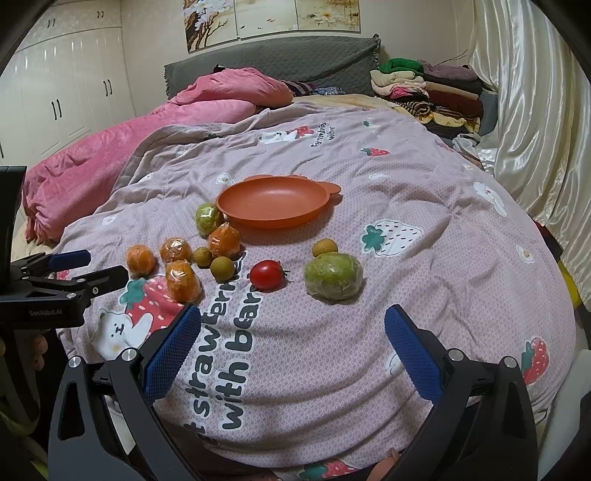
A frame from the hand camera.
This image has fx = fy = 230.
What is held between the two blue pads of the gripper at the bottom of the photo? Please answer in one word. Nothing
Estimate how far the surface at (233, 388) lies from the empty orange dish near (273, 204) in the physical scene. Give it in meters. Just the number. 0.241
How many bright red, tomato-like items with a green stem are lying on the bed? Only one
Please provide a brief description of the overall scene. The photo shows a bedroom in which a bed is covered by a pale cloth with a strawberry pattern and printed lettering. Several fruit-like or vegetable-like items, some of them wrapped in plastic, are laid out on it. White cupboards, a pile of folded textiles and a shiny pale curtain are visible around the bed.
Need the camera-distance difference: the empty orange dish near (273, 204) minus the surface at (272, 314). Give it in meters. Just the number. 0.125
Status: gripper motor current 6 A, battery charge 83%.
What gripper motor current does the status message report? 6 A
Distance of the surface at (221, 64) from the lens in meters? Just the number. 1.549
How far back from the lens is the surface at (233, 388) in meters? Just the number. 0.147
